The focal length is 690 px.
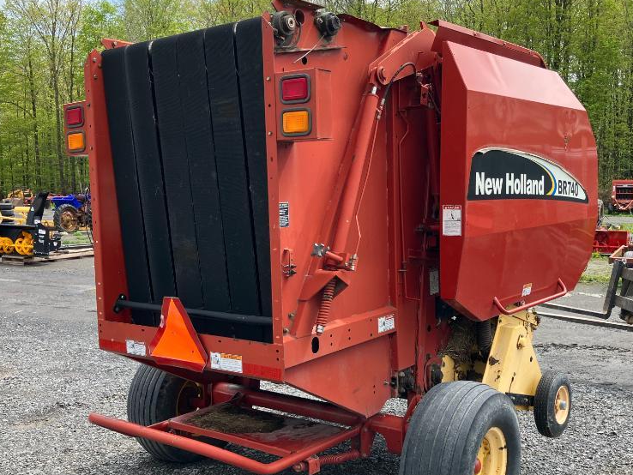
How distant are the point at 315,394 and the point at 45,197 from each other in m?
16.2

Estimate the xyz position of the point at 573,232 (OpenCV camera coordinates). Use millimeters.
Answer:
(1793, -33, 4713)

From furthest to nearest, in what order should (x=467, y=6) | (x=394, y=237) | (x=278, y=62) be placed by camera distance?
(x=467, y=6) → (x=394, y=237) → (x=278, y=62)

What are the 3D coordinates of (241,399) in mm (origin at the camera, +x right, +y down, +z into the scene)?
(-472, 1021, 4342)

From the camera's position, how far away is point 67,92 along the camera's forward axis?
41.3 meters

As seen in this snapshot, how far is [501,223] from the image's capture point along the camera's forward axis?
3859mm

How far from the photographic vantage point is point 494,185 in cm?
377

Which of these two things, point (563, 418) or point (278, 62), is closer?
point (278, 62)

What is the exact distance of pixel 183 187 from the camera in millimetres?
3504

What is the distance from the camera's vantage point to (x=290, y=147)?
307cm

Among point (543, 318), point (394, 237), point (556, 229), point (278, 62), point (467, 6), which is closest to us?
point (278, 62)

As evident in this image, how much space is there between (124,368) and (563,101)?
5.10 meters

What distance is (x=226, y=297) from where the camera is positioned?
3427 millimetres

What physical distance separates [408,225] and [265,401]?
1420mm

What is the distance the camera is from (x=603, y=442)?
487 cm

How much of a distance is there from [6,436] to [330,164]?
12.2ft

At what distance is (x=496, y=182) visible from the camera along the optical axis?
3.78 metres

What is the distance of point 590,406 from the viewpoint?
5716mm

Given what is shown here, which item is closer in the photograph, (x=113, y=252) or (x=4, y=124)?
(x=113, y=252)

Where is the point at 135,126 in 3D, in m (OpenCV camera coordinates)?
(-0.93, -0.57, 3.63)

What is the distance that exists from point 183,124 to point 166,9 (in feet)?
126

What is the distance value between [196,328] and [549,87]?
9.08 ft

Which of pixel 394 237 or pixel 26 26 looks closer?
pixel 394 237
